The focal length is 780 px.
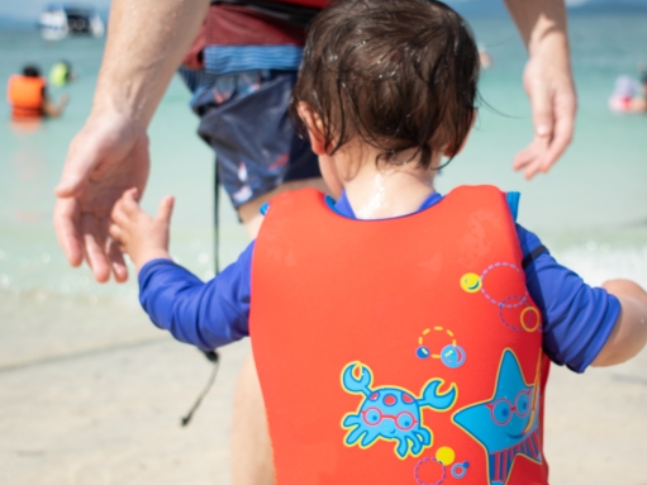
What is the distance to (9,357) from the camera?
3368 mm

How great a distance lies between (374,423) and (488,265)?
0.95ft

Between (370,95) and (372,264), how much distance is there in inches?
11.0

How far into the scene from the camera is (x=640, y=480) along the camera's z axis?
7.76ft

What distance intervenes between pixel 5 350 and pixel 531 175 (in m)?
2.56

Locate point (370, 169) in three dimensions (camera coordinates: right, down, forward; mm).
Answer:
(78, -122, 1291)

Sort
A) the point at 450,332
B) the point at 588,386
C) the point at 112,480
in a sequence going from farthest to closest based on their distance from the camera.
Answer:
the point at 588,386
the point at 112,480
the point at 450,332

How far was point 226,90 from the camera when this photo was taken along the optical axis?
1.93 meters

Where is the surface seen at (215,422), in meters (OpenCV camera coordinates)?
(-0.39, 0.65, 2.82)

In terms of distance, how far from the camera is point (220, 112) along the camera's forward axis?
1.92 m

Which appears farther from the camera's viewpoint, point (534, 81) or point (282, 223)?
point (534, 81)

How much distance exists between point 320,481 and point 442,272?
0.38m

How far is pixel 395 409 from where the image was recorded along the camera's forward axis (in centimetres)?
115

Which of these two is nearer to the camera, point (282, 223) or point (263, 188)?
point (282, 223)

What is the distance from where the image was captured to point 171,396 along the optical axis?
3.00 m

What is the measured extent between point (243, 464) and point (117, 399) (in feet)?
4.58

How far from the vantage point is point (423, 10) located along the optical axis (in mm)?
1286

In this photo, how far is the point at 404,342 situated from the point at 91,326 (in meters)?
2.96

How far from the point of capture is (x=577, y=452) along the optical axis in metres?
2.54

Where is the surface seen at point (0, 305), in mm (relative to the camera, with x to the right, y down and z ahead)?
(-1704, 334, 4111)

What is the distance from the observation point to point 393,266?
1146 millimetres

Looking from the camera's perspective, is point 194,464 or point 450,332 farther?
point 194,464

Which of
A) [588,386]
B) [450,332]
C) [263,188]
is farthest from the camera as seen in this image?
[588,386]
